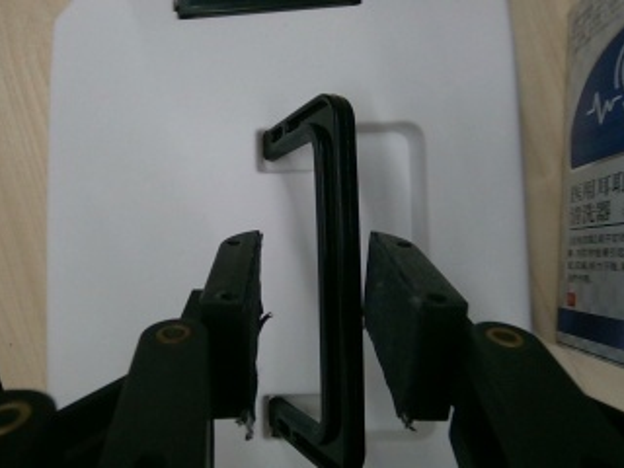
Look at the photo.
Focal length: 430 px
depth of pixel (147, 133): 152 millimeters
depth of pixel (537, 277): 178 millimeters
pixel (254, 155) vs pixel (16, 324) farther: Pixel (16, 324)
